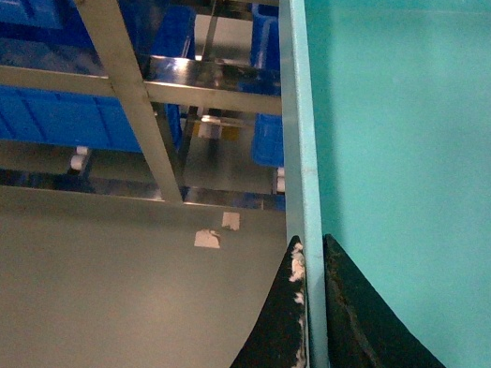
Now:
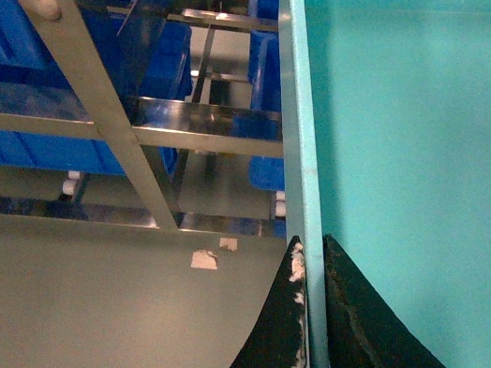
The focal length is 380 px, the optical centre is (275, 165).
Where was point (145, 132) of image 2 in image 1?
[156, 87]
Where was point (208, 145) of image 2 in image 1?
[215, 102]
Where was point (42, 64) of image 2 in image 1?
[60, 23]
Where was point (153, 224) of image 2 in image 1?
[158, 197]
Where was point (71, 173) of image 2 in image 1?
[79, 149]
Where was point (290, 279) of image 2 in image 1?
on the gripper
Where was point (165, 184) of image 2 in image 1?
[172, 154]
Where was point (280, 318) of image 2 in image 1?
on the gripper
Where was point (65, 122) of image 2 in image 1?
[81, 76]
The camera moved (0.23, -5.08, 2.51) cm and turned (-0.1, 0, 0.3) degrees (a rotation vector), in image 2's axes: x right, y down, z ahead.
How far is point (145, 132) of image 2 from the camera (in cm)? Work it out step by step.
Match in image 1: (156, 87)
Lens distortion: small
Without the rotation = (156, 87) rotated by (0.1, 0, -0.3) degrees = (156, 87)
Shift in y = 87 − 132 = -45 px
Pixels from centre = 87 − 165 = -78 px
Depth = (focal length × move down − pixels from centre × move ahead) ÷ shift = (380 × (-5.08) − (-78) × 2.51) ÷ (-45) = (-1930.4 − (-195.78)) ÷ (-45) = -1734.62 ÷ (-45) = 38.5 cm
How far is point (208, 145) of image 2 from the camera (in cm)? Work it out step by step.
Match in image 1: (215, 102)
Lens distortion: small
Without the rotation = (215, 102) rotated by (0.1, 0, -0.3) degrees = (215, 102)
Shift in y = 102 − 145 = -43 px
Pixels from centre = 102 − 165 = -63 px
Depth = (focal length × move down − pixels from centre × move ahead) ÷ shift = (380 × (-5.08) − (-63) × 2.51) ÷ (-43) = (-1930.4 − (-158.13)) ÷ (-43) = -1772.27 ÷ (-43) = 41.2 cm
